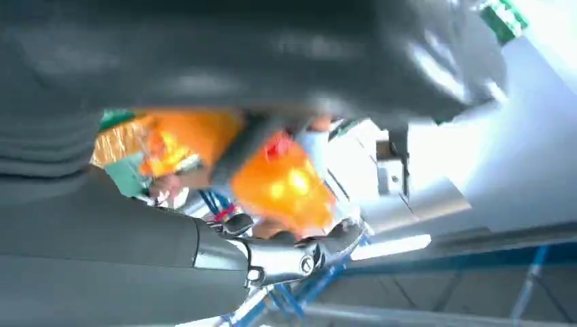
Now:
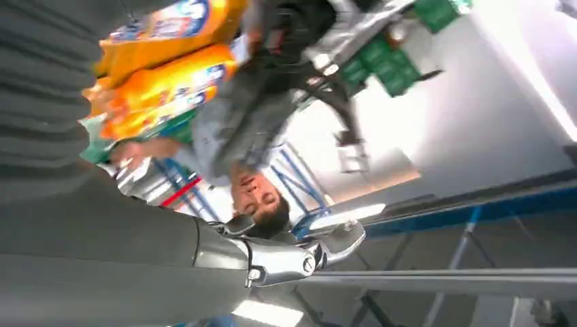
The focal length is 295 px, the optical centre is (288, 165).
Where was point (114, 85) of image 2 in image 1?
[151, 125]
